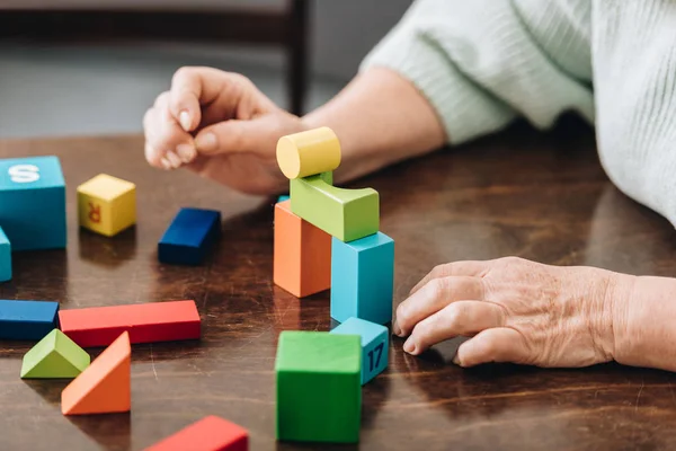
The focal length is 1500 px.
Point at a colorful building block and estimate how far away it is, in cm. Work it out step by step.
Location: (132, 323)
Opposite edges: (61, 326), (199, 320)
Apparent size = sqrt((199 - 61)^2 + (326 - 320)^2) = 138 px
Actual size: about 8.2 cm
Depth = focal length * actual size / apparent size = 1500 * 8.2 / 138 = 89.1 cm
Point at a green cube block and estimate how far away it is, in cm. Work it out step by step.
Location: (319, 387)
Opposite edges: (317, 332), (321, 441)
Apparent size = sqrt((321 - 317)^2 + (441 - 332)^2) = 109 px
Actual size: about 5.7 cm
Depth = focal length * actual size / apparent size = 1500 * 5.7 / 109 = 78.4 cm
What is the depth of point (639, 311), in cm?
87.2
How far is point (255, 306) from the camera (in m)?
0.932
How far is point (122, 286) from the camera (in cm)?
95.4
